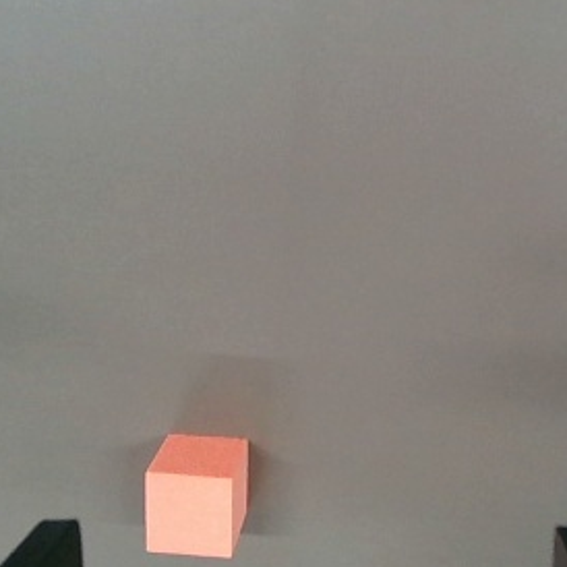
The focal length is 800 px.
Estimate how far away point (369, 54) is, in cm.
52.8
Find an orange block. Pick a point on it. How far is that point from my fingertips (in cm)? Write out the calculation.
Where the fingertips would meet: pixel (325, 541), depth ~ 16.4 cm
Orange block: pixel (195, 483), depth ~ 54.6 cm
Ahead = object depth - fingertip depth = 54.6 - 16.4 = 38.2 cm
Right of the fingertips ~ -11.4 cm
Down from the fingertips ~ 10.0 cm
Total distance = sqrt(ahead**2 + right**2 + down**2) = sqrt(38.2**2 + (-11.4)**2 + 10.0**2) = 41.1 cm
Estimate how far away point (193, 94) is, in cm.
53.5
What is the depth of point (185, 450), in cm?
58.1
